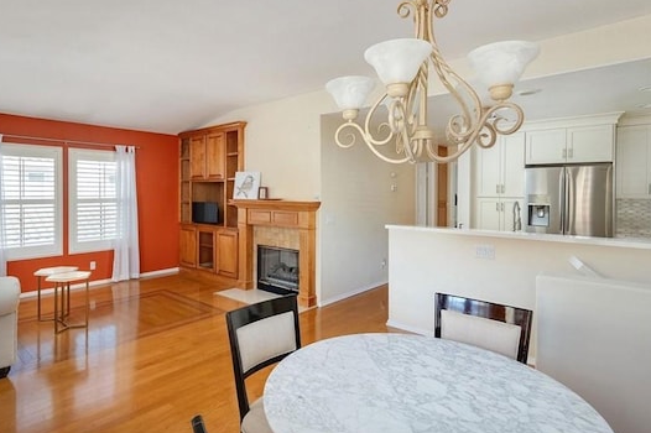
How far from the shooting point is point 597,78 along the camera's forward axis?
121 inches

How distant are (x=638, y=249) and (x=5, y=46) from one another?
5196 millimetres

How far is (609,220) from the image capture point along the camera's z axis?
4.48 m

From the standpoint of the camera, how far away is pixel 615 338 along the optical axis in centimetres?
195

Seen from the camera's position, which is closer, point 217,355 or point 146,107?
point 217,355

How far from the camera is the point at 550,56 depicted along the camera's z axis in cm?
295

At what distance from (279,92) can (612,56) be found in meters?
3.21

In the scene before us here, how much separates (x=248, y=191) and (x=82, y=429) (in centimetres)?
355

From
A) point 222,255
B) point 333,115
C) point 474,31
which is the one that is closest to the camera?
point 474,31

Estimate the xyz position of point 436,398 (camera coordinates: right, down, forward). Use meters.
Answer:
(0.36, 0.60, 1.28)

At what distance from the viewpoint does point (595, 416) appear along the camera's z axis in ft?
3.96

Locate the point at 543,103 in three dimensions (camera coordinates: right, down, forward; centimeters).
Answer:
(223, -118, 391)

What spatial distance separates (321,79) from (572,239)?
2747 millimetres

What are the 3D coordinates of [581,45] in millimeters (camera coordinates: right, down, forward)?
(1906, -1294, 2846)

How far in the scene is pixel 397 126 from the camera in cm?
169

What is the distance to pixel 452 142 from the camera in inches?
83.4

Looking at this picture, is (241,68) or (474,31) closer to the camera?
(474,31)

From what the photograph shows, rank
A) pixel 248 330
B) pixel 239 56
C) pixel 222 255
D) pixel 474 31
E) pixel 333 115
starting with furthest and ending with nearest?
pixel 222 255 > pixel 333 115 > pixel 239 56 > pixel 474 31 > pixel 248 330

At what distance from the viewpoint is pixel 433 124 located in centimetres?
506

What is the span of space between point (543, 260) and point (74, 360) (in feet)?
13.0

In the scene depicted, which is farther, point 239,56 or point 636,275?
point 239,56

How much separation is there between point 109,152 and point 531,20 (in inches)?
219

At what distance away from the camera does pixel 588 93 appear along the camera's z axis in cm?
353
